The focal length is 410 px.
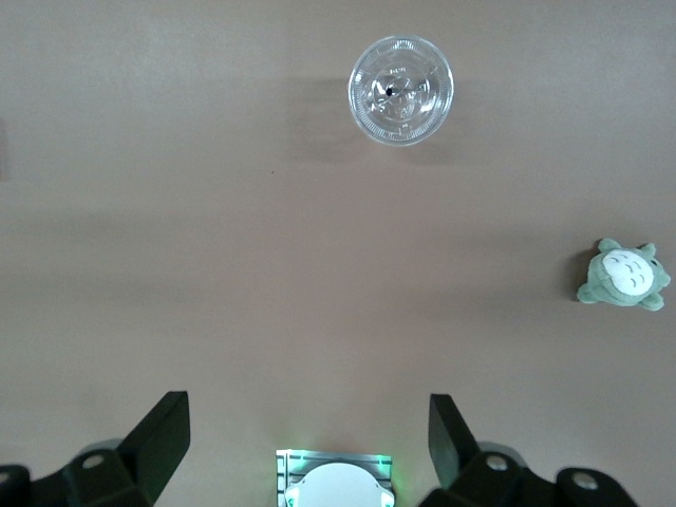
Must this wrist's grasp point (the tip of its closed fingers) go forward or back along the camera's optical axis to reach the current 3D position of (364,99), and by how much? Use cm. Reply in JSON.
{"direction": "forward", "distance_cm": 22.4}

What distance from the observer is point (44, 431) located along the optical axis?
697 millimetres

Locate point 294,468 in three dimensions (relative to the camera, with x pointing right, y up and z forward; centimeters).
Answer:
(-8.0, -36.8, 70.1)

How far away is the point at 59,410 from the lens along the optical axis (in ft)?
2.236

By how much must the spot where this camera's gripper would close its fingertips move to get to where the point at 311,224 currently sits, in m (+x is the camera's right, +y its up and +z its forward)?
(-0.030, 0.102, 0.405)

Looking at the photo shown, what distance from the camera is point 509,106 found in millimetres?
514

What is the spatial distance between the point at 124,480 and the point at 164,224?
52.1 cm

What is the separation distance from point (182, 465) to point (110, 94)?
0.604 m

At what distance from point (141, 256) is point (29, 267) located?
17.6 centimetres

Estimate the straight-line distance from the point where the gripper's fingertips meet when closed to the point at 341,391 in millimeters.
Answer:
512

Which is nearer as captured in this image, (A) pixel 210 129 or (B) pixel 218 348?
(A) pixel 210 129

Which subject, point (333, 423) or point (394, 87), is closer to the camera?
point (394, 87)

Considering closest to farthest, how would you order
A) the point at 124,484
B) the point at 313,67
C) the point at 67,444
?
the point at 124,484
the point at 313,67
the point at 67,444

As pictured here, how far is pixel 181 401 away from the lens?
14.3 cm

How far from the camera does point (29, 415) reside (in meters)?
0.688

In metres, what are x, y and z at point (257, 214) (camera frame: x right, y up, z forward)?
(-0.116, 0.056, 0.567)

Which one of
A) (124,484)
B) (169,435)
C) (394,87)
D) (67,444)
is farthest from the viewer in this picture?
(67,444)

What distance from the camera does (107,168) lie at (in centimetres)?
55.4

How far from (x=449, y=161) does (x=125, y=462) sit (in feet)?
1.654

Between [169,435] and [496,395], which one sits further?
[496,395]

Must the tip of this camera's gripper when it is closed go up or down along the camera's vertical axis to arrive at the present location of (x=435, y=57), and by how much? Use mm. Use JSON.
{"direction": "up", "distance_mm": 242}

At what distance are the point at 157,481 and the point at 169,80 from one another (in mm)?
516

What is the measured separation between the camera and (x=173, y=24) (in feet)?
1.635

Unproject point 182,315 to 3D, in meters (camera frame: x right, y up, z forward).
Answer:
(-0.241, -0.091, 0.619)

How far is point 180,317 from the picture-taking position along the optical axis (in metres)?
0.620

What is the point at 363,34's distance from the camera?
0.495 meters

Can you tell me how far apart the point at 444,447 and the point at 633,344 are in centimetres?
63.5
